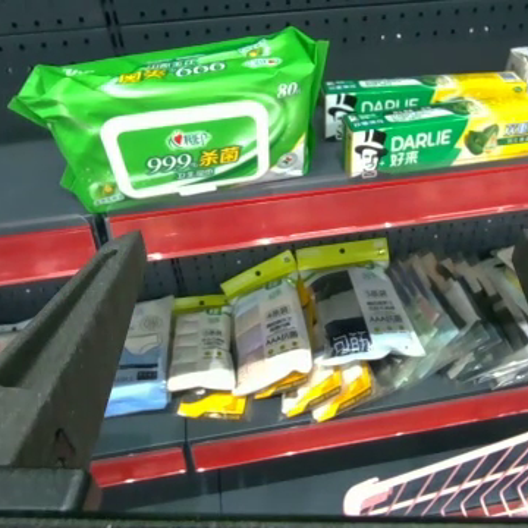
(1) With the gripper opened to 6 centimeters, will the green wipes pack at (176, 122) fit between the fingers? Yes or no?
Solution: No
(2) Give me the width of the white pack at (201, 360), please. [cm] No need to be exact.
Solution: Looks like 10 centimeters.
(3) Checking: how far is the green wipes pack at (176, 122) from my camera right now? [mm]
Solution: Approximately 345 millimeters.
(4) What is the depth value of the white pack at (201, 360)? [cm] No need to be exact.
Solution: Its depth is about 81 centimeters.
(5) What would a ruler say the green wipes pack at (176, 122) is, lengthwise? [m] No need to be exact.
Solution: 0.19 meters.
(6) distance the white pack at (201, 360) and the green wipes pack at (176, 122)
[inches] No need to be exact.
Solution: Approximately 21 inches.
